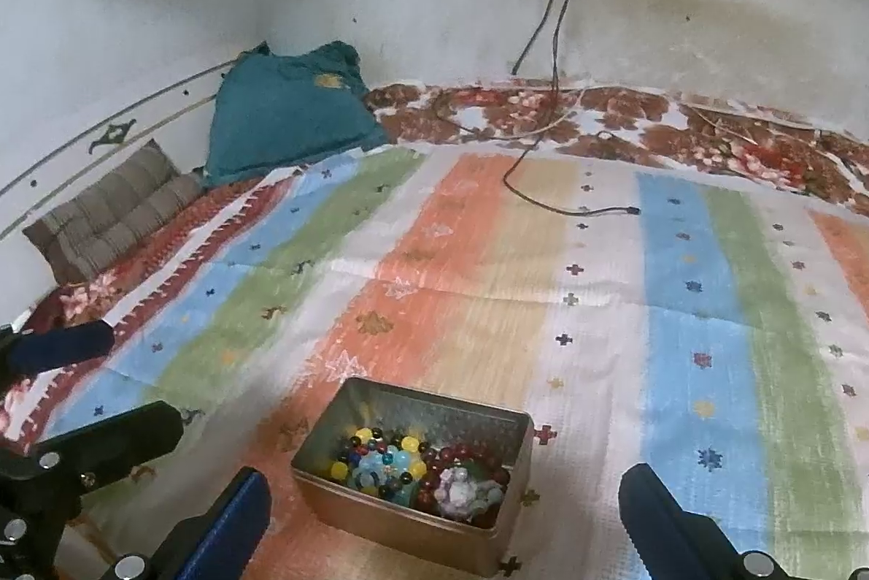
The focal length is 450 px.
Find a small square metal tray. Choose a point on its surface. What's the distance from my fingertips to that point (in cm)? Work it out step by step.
Where the fingertips would meet: pixel (455, 476), depth ≈ 12.9 cm
Small square metal tray: pixel (438, 420), depth ≈ 32.5 cm
Ahead = object depth − fingertip depth = 32.5 − 12.9 = 19.6 cm
Right of the fingertips ≈ -1.0 cm
Down from the fingertips ≈ 1.3 cm
Straight-line distance = √(ahead² + right² + down²) = √(19.6² + (-1.0)² + 1.3²) = 19.7 cm
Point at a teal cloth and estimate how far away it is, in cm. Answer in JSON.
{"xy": [280, 109], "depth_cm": 87.1}
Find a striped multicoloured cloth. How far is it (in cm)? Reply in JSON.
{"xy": [751, 340], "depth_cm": 39.4}
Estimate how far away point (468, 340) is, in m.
0.439
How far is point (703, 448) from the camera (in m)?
0.319
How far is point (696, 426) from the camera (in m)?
0.336
